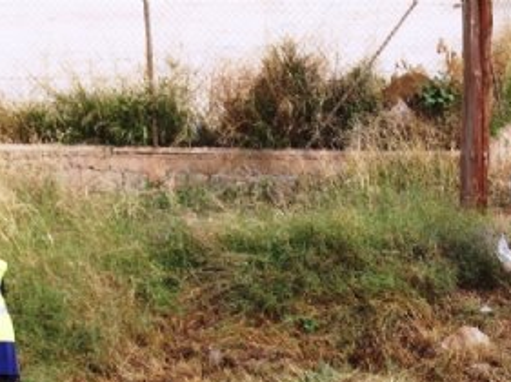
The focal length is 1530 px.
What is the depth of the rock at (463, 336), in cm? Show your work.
Opposite edges: (441, 342), (490, 340)
Physical size ≈ 31.7 cm
Size in the image = √((490 - 441)² + (342 - 340)²) = 49 px
Depth = focal length × physical size / size in the image = 1530 × 31.7 / 49 = 989.8 cm
